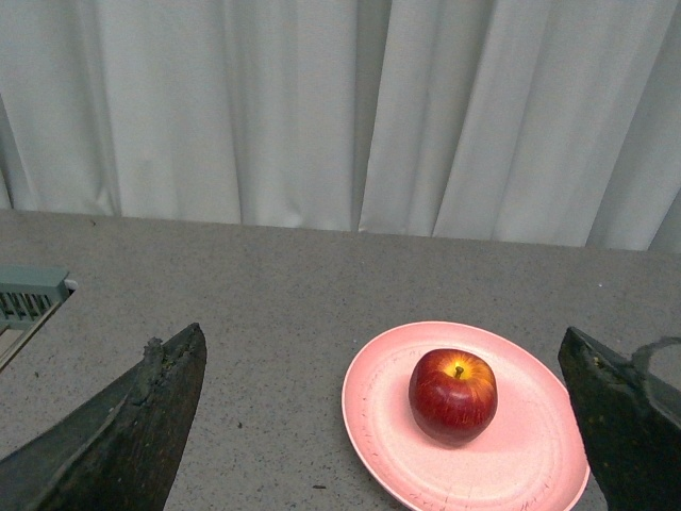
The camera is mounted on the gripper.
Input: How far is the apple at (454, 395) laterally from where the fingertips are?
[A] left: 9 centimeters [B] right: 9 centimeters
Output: [B] right: 9 centimeters
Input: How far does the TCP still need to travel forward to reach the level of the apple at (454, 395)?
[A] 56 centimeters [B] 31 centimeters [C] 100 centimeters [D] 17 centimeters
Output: [D] 17 centimeters
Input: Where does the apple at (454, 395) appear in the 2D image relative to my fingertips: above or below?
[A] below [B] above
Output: [A] below
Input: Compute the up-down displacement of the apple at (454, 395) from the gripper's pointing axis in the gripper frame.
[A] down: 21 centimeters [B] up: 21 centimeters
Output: [A] down: 21 centimeters
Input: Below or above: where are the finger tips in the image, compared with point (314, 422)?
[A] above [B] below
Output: [A] above
